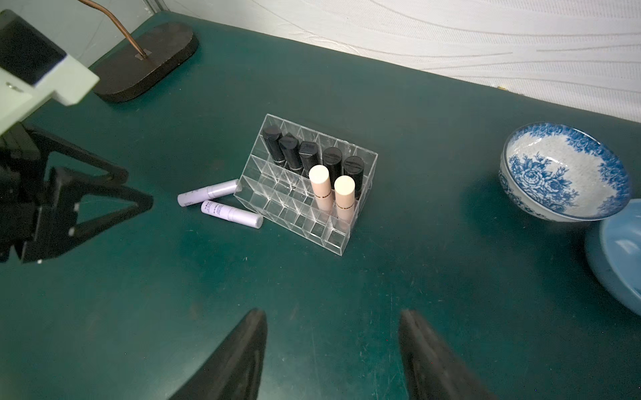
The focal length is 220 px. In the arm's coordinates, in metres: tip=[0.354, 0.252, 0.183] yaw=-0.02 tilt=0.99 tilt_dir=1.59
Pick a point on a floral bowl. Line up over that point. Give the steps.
Floral bowl: at (564, 178)
Where the gripper would land: (337, 330)
Gap right in the image ≈ 0.282 m
Gap up in the image ≈ 0.154 m
Image right, in the arm's axes = (cos(yaw), sin(yaw)) = (cos(-0.02), sin(-0.02)) = (1.000, -0.020)
Image up, in the arm's axes = (-sin(yaw), cos(yaw)) = (0.020, 1.000)
Move = gap right × image right + gap up × image up = 0.282 × (1.000, -0.020) + 0.154 × (0.020, 1.000) = (0.285, 0.148) m
Goal = tip + move = (0.354, 0.252) + (0.285, 0.148) = (0.639, 0.400) m
Distance to move = √(0.285² + 0.148²) = 0.321 m
Already lined up (within 0.02 m)? 0.321 ≥ 0.02, so no
